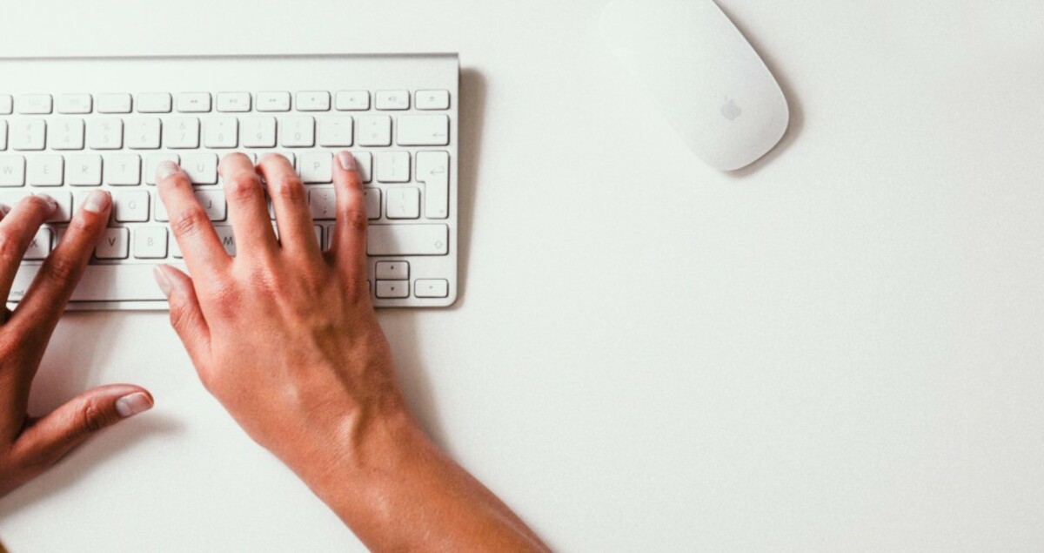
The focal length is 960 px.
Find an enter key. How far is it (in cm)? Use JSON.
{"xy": [434, 182], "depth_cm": 48.1}
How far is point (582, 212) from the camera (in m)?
0.493
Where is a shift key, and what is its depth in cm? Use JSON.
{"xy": [407, 239], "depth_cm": 48.1}
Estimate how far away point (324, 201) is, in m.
0.483
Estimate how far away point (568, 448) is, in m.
0.481
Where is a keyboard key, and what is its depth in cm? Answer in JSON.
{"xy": [101, 282], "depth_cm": 48.0}
